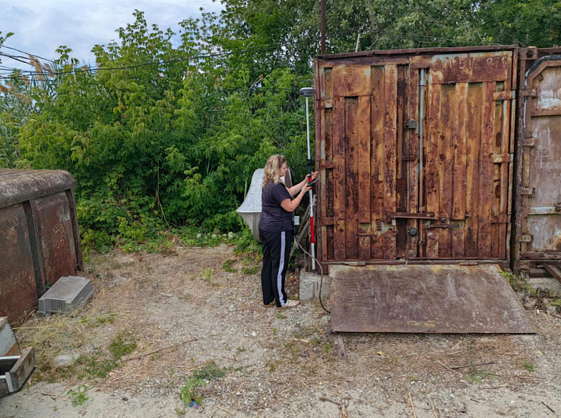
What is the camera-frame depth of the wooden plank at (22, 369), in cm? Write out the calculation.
Edge pixels: (34, 352), (8, 387)
Real size parallel to the image plane ≈ 31.9 cm
Size in the image = √((34 − 8)² + (387 − 352)²) = 44 px
Focal length ≈ 440 px
Distance from the camera = focal length × real size / size in the image = 440 × 31.9 / 44 = 319.0 cm
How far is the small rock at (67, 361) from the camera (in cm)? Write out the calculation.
Edge pixels: (53, 360), (78, 358)
Real size parallel to the image plane ≈ 25.2 cm
Size in the image = √((78 − 53)² + (360 − 358)²) = 25 px
Distance from the camera = focal length × real size / size in the image = 440 × 25.2 / 25 = 443.5 cm
